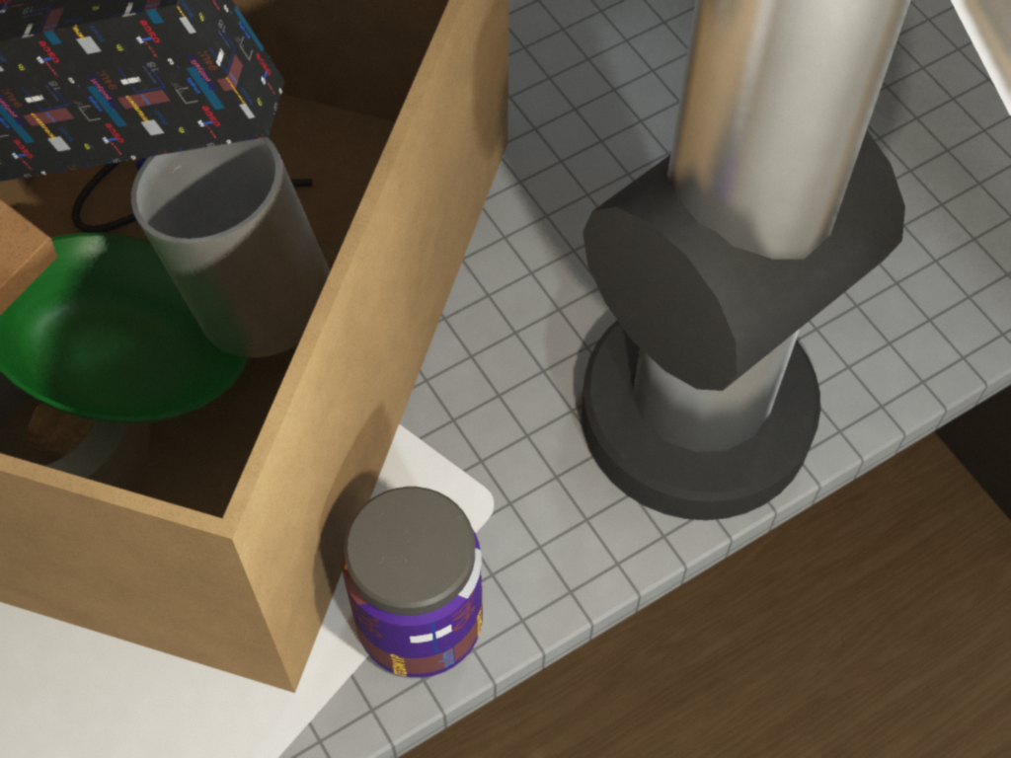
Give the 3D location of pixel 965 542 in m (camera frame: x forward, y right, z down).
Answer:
(1.822, 0.572, 0.203)

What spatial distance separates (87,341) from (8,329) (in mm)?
45

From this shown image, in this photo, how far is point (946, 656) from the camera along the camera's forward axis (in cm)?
175.0

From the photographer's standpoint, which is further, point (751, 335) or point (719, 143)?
point (751, 335)

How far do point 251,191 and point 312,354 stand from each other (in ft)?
0.689

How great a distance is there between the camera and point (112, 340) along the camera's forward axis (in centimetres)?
85.7

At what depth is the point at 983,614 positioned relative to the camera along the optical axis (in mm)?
1777

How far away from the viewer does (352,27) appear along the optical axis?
36.57 inches

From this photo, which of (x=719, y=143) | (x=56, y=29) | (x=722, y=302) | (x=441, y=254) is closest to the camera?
(x=719, y=143)

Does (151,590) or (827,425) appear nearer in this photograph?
(151,590)

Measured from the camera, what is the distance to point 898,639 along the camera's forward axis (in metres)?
1.761

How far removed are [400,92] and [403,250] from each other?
0.741 feet

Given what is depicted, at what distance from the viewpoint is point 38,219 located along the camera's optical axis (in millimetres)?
960

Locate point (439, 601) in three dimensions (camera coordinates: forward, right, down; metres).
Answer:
(0.724, -0.032, 0.110)

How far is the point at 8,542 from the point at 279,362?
0.231m

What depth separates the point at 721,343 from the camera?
0.682 m

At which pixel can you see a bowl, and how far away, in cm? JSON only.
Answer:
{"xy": [111, 337], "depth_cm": 85.9}

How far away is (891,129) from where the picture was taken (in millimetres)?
1005
